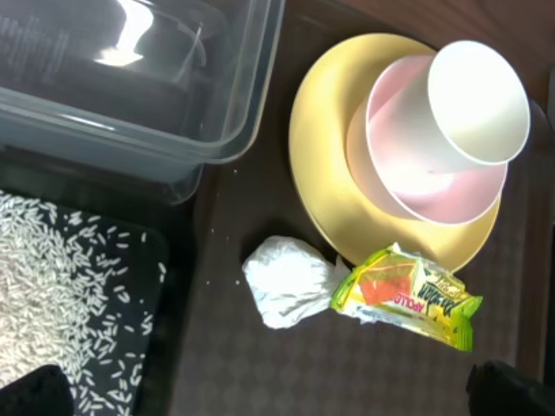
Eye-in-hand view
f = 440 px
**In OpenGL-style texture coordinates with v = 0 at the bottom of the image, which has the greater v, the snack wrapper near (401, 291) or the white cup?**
the white cup

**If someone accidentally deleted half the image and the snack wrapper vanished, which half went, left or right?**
right

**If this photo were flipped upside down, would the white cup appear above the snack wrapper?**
no

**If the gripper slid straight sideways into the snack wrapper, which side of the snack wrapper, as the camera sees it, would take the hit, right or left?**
left

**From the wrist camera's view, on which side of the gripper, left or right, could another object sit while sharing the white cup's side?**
right

